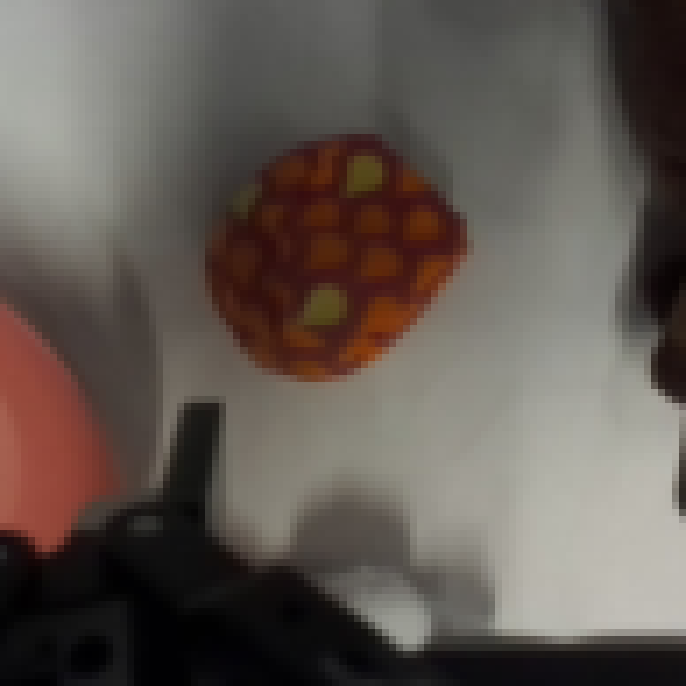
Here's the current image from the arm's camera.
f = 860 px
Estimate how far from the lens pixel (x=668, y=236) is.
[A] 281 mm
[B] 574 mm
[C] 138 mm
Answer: [A]
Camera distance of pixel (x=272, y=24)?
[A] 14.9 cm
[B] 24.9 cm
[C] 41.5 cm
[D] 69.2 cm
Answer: [B]
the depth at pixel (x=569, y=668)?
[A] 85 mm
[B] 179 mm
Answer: [A]
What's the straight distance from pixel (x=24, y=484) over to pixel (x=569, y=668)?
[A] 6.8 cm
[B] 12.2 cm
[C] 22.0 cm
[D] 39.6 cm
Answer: [C]
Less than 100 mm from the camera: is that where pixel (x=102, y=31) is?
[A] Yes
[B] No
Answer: [B]
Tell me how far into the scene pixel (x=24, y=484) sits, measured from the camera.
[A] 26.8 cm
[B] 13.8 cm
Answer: [A]
